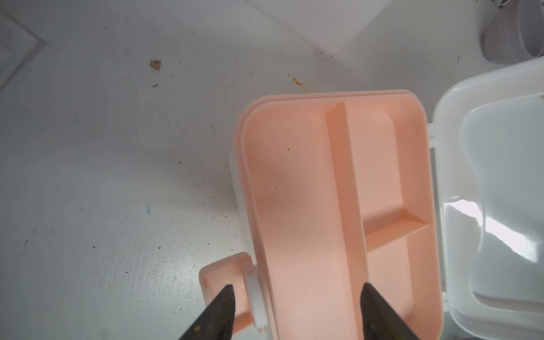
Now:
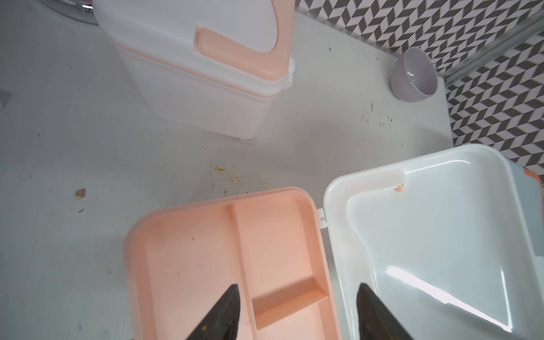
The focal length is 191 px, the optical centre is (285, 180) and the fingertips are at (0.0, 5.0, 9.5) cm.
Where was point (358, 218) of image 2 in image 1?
[473, 137]
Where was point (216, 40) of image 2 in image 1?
out of view
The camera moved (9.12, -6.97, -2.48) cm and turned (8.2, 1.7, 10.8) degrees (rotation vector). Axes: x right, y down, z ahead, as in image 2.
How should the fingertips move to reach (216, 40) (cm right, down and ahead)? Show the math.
In image 1: out of view, so can't triangulate
Estimated depth ≈ 17.1 cm
Right of the camera ≈ -6.2 cm
Down from the camera ≈ -11.9 cm
From the fingertips = (right, down, depth) - fingertips = (-6.2, -11.9, 17.1) - (0.0, 5.0, 9.5) = (-6.2, -16.9, 7.6) cm
Would the fingertips close on that exact spot? no
